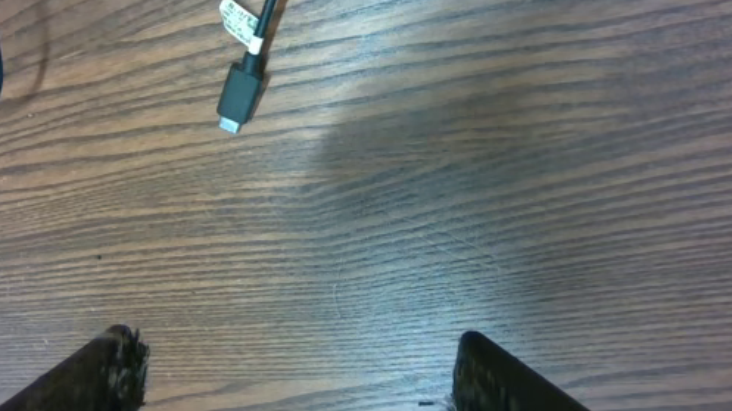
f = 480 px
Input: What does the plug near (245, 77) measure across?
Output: about 1.3 centimeters
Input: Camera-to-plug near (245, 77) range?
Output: about 17.2 centimeters
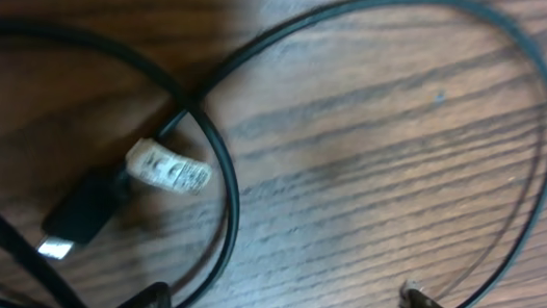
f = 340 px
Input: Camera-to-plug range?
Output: about 9.2 centimeters
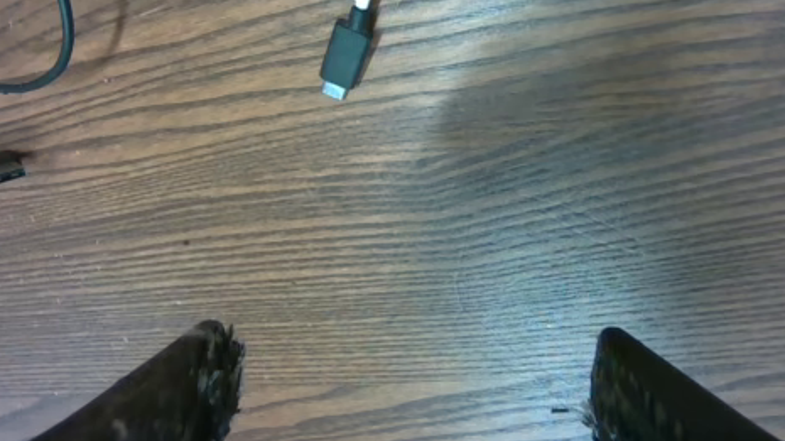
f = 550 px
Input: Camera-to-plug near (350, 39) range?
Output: about 17.3 centimeters
